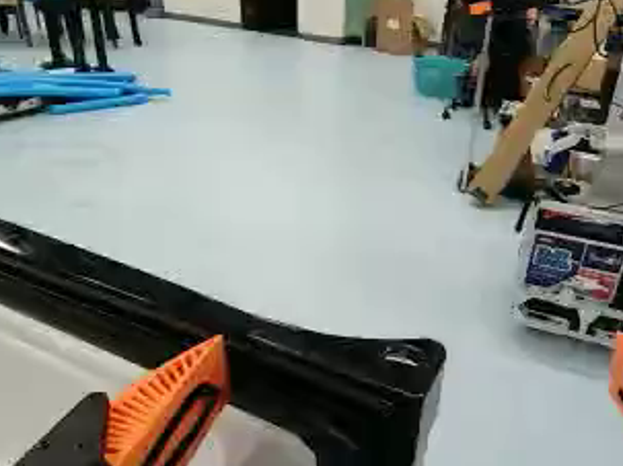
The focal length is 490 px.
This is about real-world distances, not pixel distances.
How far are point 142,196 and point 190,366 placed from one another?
7.375 feet

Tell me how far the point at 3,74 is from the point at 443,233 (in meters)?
2.822

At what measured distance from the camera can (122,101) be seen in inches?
140.78

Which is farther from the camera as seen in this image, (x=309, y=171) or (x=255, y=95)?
(x=255, y=95)

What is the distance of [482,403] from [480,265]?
70.5 centimetres

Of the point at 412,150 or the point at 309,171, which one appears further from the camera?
the point at 412,150

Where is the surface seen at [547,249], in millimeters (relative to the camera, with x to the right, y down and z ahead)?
(660, 47, 1279)

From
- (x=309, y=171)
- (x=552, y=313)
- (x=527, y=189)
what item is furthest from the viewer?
(x=309, y=171)

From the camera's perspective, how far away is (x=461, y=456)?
106.0cm

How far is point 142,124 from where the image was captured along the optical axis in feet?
10.632

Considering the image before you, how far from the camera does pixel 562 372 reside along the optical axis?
1272mm

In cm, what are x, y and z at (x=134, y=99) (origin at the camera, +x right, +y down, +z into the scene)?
(-114.7, -89.3, 362.1)

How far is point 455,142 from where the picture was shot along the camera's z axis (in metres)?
3.165

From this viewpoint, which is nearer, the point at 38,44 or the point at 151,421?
the point at 151,421

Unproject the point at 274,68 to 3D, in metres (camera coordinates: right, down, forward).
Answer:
(-0.336, -1.631, 5.089)

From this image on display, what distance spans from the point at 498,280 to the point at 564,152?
56.1 centimetres

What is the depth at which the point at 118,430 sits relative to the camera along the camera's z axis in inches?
5.49

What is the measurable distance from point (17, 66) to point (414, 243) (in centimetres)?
356.5

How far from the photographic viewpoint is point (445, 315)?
5.019ft

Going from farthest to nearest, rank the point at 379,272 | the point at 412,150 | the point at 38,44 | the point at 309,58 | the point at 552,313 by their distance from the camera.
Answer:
1. the point at 309,58
2. the point at 38,44
3. the point at 412,150
4. the point at 379,272
5. the point at 552,313

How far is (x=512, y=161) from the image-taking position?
217.4 centimetres

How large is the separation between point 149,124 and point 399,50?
4.063 meters

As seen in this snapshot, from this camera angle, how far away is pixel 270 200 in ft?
7.530
